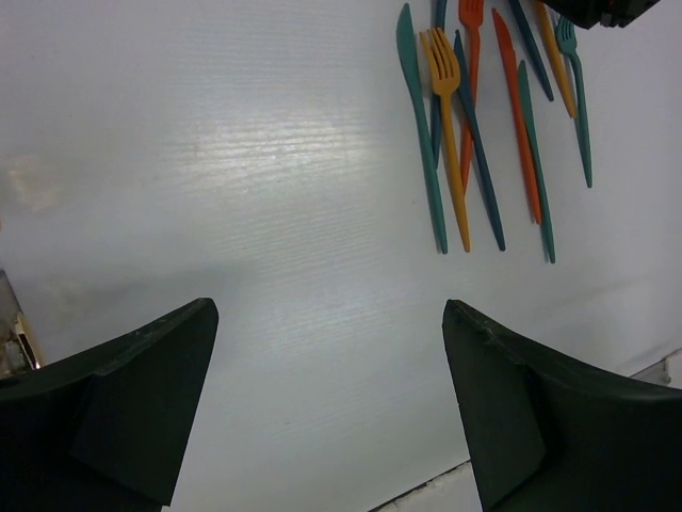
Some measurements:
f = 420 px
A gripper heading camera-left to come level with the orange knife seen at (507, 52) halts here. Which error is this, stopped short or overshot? Overshot
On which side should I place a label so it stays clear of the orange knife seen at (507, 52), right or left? Left
